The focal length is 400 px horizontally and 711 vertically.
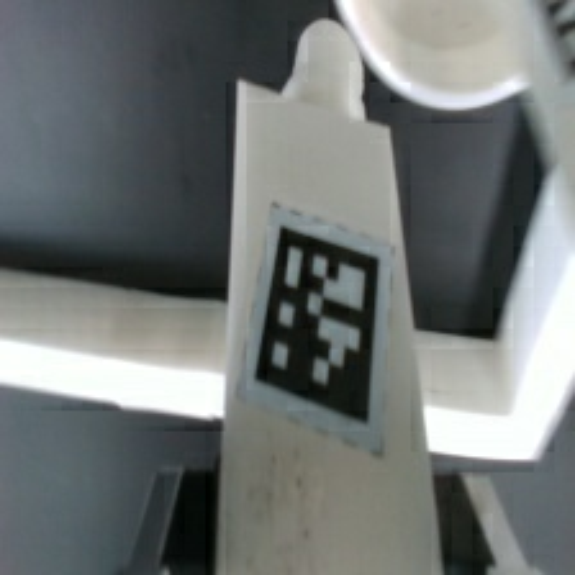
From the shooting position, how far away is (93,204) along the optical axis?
0.21m

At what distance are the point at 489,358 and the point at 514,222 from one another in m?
0.04

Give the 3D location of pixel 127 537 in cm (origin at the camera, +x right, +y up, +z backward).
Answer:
(-13.6, -11.9, -33.7)

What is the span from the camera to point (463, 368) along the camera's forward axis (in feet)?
0.70

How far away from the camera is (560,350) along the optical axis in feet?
0.60

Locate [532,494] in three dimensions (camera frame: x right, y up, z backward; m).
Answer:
(0.160, -0.079, -0.270)

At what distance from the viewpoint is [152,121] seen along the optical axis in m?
0.19

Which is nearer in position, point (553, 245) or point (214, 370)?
point (553, 245)

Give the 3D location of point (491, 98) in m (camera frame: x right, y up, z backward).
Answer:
(0.069, 0.036, -0.142)

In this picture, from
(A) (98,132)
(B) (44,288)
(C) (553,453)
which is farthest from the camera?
(C) (553,453)

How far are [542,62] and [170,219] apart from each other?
0.544 ft

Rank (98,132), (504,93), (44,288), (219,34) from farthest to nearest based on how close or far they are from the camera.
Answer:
(44,288) > (98,132) > (219,34) > (504,93)

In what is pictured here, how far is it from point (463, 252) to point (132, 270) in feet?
0.58

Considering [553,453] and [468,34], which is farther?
[553,453]

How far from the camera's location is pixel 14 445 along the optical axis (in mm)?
300

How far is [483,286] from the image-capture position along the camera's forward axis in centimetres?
21.0

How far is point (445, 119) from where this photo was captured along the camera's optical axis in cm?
17.8

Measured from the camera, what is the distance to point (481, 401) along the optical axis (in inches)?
8.06

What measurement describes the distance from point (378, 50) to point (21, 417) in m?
0.28

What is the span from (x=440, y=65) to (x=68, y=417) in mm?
265

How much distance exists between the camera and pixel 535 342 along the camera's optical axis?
0.600 feet

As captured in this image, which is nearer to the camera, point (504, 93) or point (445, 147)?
point (504, 93)

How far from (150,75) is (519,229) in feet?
0.58
